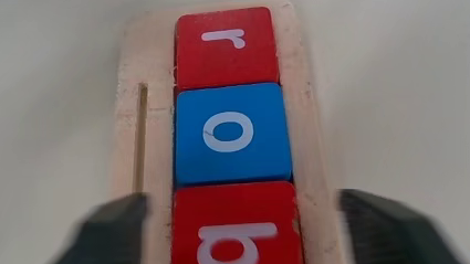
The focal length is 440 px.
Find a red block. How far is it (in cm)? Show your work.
Pixel: (236, 246)
Edges: (172, 250), (301, 245)
Size in the image = √((301 - 172)² + (250 - 245)²) = 129 px
Actual size ≈ 3.0 cm
Distance from the camera = focal length × actual size / size in the image = 440 × 3.0 / 129 = 10.2 cm
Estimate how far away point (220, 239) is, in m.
0.102
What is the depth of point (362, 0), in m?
0.155
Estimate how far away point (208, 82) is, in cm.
12.7
